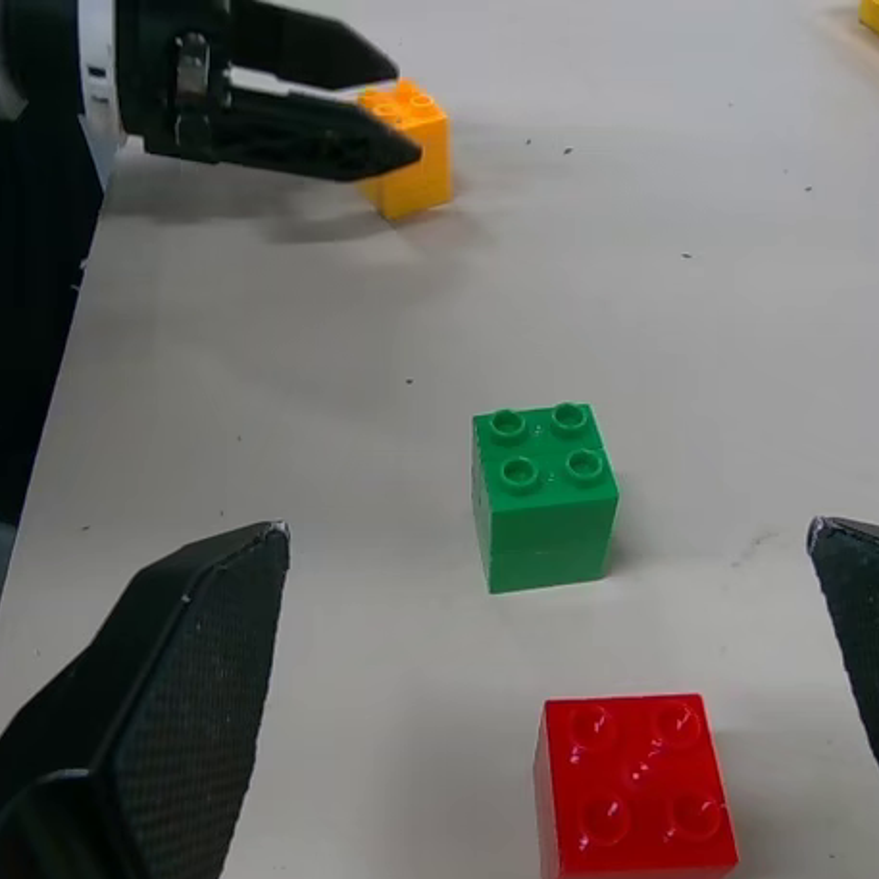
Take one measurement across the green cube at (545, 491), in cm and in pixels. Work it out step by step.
Physical size: about 4.5 cm
Edge pixels: (534, 409), (558, 585)
Apparent size = sqrt((558 - 534)^2 + (585 - 409)^2) = 178 px
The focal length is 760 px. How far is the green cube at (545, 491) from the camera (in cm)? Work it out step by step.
Distance = focal length * physical size / apparent size = 760 * 4.5 / 178 = 19.2 cm
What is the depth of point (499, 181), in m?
0.318
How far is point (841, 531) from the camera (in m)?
0.096
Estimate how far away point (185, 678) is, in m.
0.069
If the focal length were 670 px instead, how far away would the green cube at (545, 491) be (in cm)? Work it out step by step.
Distance = focal length * physical size / apparent size = 670 * 4.5 / 178 = 16.9 cm
